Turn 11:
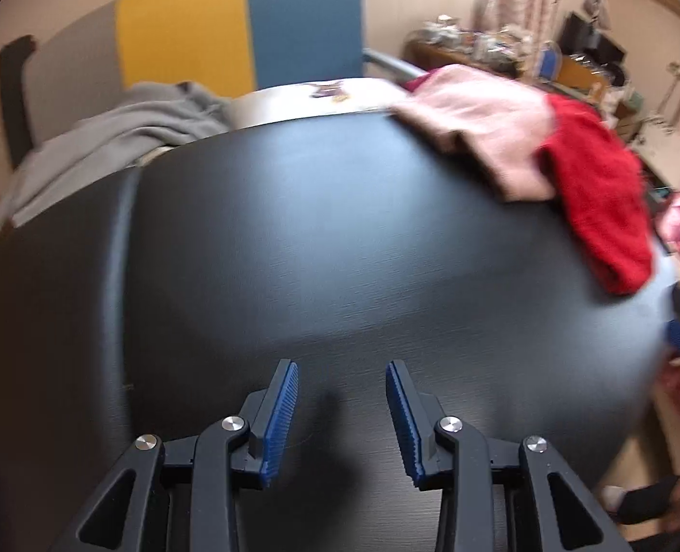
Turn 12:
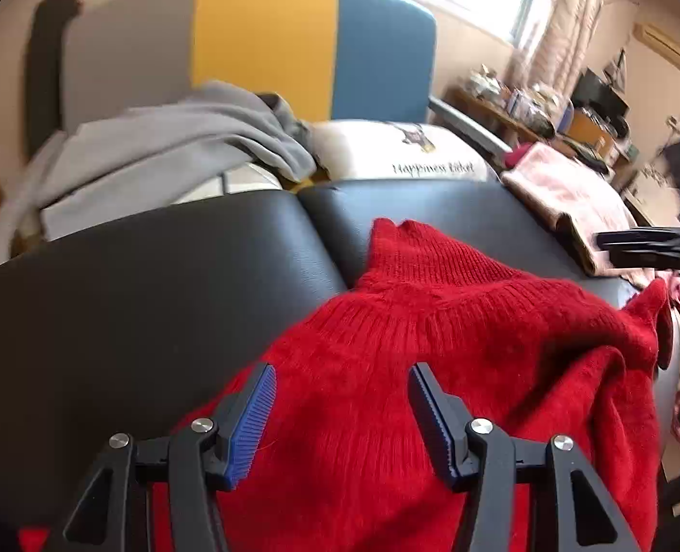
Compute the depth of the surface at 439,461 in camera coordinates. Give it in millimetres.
It's 70 millimeters away.
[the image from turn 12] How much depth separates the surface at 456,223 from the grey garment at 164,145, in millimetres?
It's 87 millimeters farther away.
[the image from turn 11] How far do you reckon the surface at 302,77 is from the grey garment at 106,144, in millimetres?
That's roughly 598 millimeters.
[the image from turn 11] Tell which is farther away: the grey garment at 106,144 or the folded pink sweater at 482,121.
the grey garment
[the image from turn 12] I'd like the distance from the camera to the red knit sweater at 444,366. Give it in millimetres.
The depth is 186 millimeters.
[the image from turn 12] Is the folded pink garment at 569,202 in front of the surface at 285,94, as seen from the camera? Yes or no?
yes
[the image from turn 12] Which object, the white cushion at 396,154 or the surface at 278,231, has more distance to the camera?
The white cushion at 396,154 is further away.
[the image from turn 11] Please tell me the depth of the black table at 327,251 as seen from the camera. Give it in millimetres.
Looks like 243 millimeters.
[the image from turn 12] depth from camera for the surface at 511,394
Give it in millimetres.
Looks like 172 millimeters.
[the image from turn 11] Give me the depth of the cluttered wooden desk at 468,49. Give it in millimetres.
893 millimeters.
